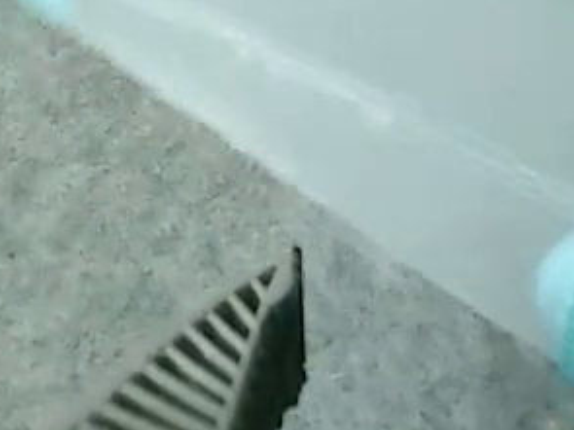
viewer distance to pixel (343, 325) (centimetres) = 21
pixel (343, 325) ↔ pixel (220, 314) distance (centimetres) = 10
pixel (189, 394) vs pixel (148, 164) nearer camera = pixel (189, 394)
